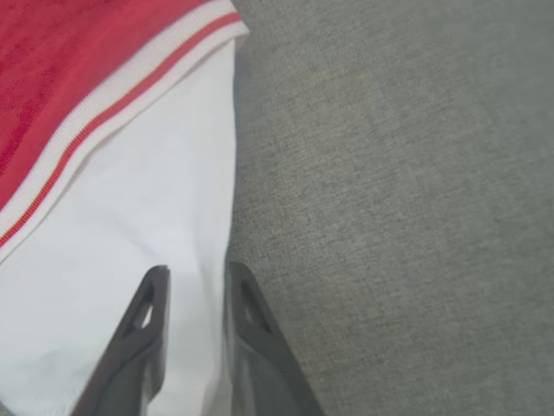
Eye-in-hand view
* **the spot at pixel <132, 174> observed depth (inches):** 5
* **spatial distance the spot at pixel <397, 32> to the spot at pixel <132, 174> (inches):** 4
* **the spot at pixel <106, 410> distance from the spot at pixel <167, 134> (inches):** 3
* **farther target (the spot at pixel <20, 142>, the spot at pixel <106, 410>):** spot at pixel <20, 142>
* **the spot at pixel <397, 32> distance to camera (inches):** 5
